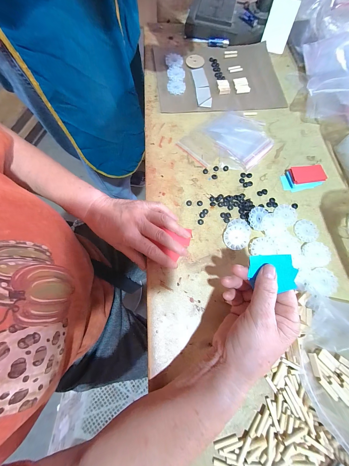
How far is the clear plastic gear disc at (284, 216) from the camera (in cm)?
32.0
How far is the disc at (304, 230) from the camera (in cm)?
31.3
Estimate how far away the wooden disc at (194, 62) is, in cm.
42.3
